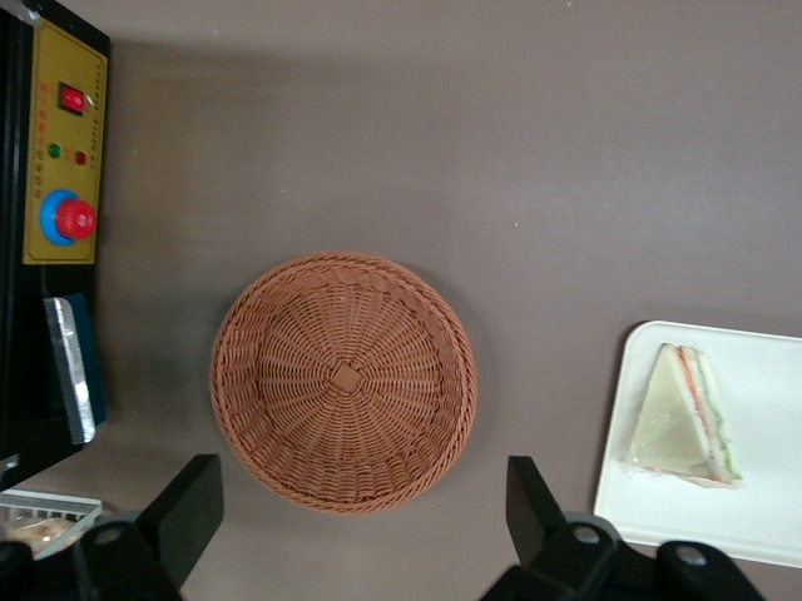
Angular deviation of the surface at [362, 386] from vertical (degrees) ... 87
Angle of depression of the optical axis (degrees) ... 82
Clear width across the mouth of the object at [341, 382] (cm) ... 27
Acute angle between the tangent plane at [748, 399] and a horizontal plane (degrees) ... 1
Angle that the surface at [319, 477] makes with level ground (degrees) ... 52
